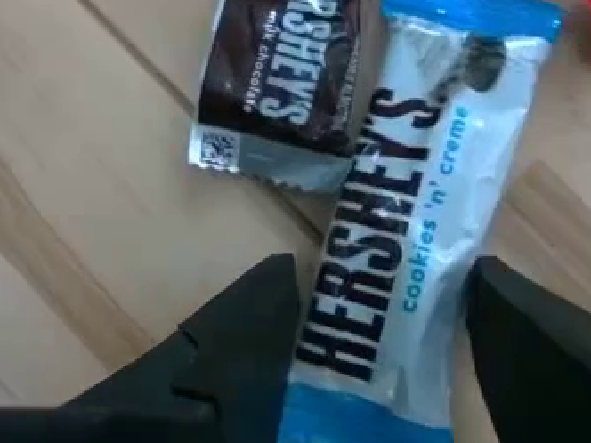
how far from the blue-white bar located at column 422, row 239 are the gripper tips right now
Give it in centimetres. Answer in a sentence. The gap between the jaw tips and the blue-white bar located at column 422, row 239 is about 1.6 centimetres.
